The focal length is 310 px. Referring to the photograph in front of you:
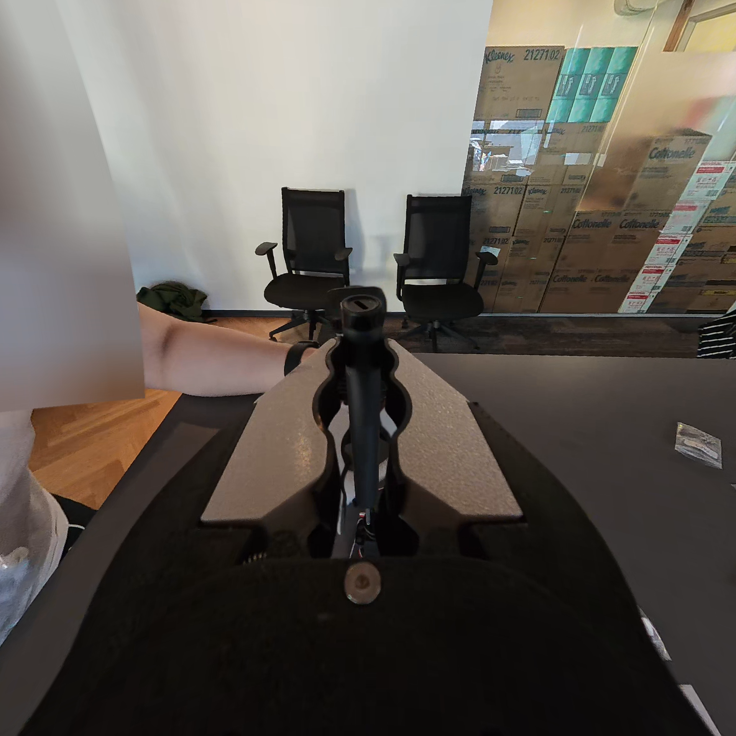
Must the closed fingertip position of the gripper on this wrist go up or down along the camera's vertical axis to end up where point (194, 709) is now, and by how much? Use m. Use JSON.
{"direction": "down", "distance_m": 0.056}

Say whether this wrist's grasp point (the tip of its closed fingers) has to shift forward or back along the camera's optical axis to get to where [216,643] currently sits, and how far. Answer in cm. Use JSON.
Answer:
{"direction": "back", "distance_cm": 10.9}

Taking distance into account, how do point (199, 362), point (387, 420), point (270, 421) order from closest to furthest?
1. point (270, 421)
2. point (387, 420)
3. point (199, 362)

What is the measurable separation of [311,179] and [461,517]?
2.440 metres

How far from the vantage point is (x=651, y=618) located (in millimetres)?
239

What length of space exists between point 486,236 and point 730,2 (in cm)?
457.6

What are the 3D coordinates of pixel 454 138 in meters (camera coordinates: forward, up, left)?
(1.939, 1.441, -0.543)

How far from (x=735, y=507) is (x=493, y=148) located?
2399mm

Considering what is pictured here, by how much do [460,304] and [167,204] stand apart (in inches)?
84.89

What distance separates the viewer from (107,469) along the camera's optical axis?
147.6 cm

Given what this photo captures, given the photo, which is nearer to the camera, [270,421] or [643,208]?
[270,421]

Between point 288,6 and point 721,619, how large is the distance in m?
2.568

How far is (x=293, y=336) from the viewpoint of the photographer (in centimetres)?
251.9

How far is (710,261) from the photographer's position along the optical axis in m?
2.472

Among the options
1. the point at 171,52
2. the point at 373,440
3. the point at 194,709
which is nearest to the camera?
the point at 194,709

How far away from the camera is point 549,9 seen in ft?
13.096

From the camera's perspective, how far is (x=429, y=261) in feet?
7.335

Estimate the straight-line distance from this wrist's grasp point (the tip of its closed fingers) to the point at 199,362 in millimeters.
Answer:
306

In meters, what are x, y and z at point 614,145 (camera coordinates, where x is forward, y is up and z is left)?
(2.025, 1.457, -1.617)

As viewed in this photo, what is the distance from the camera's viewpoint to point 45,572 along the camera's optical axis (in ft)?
1.152

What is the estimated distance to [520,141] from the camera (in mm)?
2016

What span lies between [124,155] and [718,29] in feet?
21.408

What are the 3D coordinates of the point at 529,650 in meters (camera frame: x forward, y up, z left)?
(0.043, -0.039, -0.022)

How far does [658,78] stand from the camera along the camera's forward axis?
1826mm

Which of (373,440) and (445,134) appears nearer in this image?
(373,440)

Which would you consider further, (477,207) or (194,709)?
(477,207)

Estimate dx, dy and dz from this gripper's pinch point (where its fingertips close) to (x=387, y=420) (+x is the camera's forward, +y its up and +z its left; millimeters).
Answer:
(105, -57, -18)
